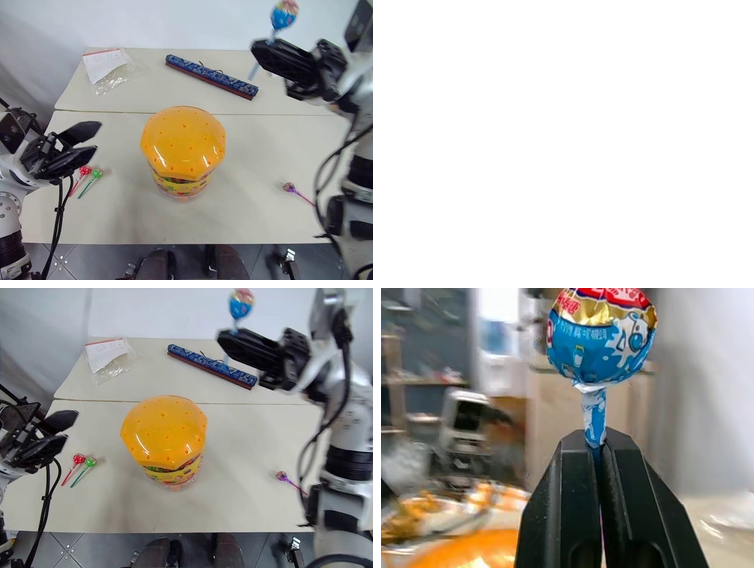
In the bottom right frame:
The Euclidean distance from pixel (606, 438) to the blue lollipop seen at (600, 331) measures 29 mm.
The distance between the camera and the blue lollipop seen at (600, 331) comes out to 84 mm.
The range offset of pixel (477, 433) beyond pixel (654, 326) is 319 mm.
